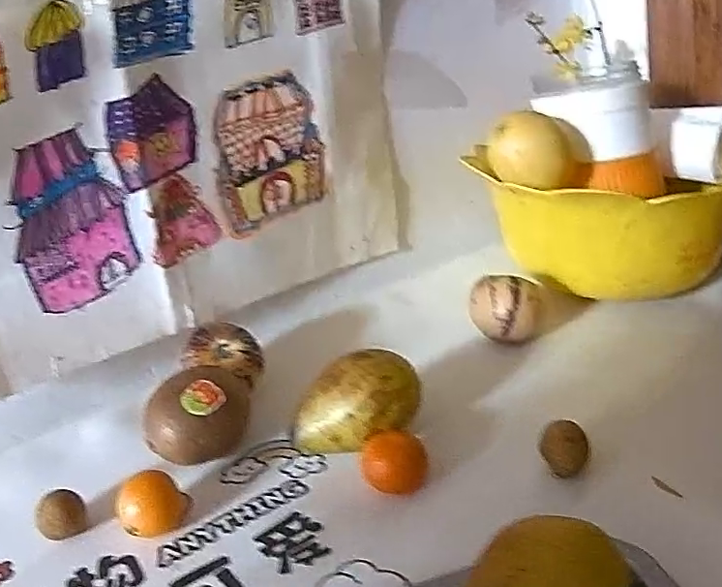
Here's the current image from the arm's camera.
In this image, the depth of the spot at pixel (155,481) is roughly 13.8 inches.
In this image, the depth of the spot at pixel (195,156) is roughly 18.4 inches.
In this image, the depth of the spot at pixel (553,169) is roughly 17.4 inches.
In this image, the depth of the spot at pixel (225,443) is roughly 15.5 inches.
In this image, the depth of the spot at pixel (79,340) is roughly 17.7 inches.
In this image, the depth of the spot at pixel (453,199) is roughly 23.4 inches.
